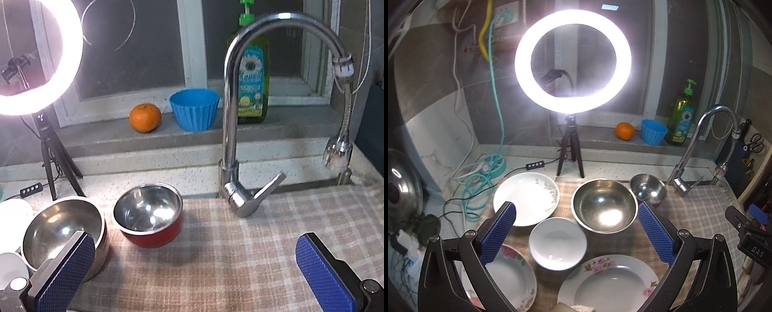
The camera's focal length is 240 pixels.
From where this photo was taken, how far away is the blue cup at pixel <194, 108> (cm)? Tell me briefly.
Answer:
The camera is 48.3cm from the blue cup at pixel <194, 108>.
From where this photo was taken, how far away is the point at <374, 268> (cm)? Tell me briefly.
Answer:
The camera is 26.7cm from the point at <374, 268>.
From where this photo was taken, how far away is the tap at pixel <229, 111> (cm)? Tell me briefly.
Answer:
The camera is 33.7cm from the tap at pixel <229, 111>.
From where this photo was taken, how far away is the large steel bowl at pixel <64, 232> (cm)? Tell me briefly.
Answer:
The camera is 33.9cm from the large steel bowl at pixel <64, 232>.
